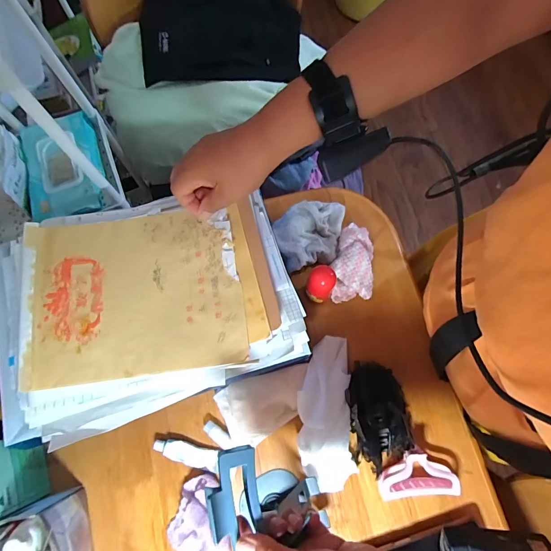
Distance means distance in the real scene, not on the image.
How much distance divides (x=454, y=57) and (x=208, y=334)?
0.348 m

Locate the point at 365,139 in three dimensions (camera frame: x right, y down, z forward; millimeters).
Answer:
(85, -129, 335)

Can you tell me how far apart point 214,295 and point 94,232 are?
167mm

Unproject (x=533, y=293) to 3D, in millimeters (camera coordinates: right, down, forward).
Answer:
(172, 12, 234)

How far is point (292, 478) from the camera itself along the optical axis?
1.482ft

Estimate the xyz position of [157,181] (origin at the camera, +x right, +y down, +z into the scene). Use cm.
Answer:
(-23.6, -18.7, 70.1)

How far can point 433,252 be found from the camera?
627 mm

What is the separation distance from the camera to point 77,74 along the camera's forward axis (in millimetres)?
876

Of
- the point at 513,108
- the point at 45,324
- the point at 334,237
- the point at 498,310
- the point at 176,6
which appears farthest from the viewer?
the point at 513,108

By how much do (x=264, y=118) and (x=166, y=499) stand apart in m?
0.470

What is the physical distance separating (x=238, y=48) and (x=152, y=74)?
0.156 m

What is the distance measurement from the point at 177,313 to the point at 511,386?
32.5 cm

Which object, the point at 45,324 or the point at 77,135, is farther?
the point at 77,135

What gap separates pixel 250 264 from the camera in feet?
1.403

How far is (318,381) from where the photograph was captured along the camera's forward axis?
454 millimetres

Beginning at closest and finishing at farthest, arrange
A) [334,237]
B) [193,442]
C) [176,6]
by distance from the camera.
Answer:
[193,442] → [334,237] → [176,6]

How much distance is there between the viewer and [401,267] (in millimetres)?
546

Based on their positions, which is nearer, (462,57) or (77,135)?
(462,57)

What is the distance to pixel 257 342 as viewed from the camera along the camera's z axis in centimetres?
39.7

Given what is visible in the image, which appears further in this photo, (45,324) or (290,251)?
(290,251)

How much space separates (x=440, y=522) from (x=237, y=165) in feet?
1.597

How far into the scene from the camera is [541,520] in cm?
51.0

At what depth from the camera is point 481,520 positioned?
43.0cm
